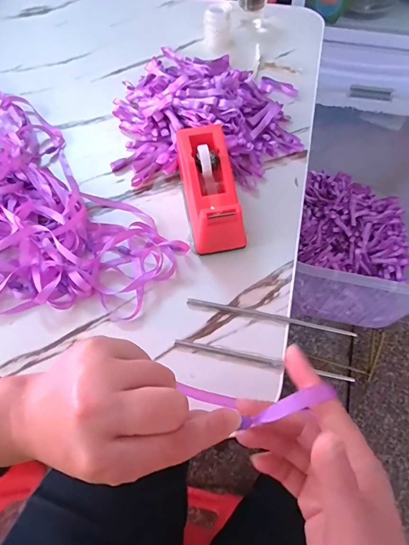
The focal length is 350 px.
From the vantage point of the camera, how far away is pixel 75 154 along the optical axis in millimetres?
522

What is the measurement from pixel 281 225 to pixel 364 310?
38.3 centimetres

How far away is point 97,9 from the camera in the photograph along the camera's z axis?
73.0 cm

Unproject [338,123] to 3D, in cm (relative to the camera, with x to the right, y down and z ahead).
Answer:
(62.0, -69.0, 162.6)

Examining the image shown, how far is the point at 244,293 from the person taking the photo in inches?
15.87

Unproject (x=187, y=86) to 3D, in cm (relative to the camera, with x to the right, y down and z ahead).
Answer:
(-2.4, -26.3, 49.6)

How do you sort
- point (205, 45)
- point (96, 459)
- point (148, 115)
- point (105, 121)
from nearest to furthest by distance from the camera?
point (96, 459) → point (148, 115) → point (105, 121) → point (205, 45)

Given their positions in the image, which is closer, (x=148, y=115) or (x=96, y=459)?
(x=96, y=459)

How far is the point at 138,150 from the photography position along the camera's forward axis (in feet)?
1.667

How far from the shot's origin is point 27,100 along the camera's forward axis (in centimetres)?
57.5

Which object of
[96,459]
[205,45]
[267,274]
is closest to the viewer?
[96,459]

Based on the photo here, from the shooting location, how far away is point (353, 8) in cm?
131.4

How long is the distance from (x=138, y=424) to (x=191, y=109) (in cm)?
43.2

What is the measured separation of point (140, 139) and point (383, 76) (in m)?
1.376

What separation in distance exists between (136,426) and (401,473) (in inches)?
42.65

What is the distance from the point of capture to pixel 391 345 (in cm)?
113.5

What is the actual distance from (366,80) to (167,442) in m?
1.703

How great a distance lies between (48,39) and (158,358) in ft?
2.238

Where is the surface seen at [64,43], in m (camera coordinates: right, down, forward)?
(-0.270, -0.440, 0.676)

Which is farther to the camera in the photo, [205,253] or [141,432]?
[205,253]

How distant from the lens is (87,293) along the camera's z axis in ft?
1.299

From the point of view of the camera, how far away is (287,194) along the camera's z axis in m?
0.472

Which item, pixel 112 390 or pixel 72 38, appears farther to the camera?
pixel 72 38
